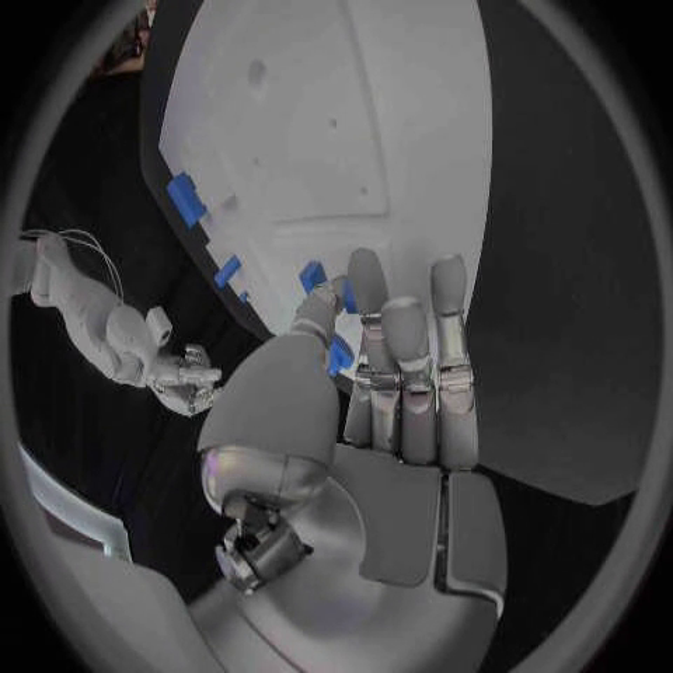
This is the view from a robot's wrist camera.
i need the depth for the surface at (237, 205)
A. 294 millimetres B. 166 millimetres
B.
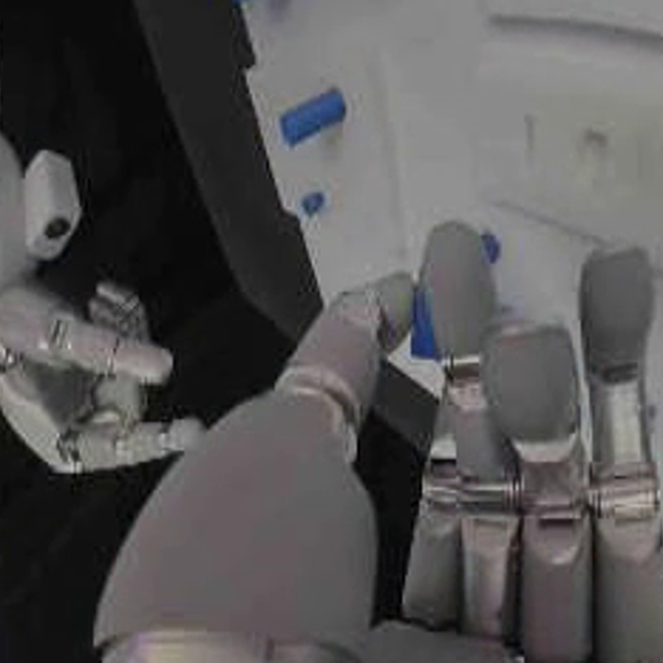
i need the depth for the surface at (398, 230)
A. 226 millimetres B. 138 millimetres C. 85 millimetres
A.
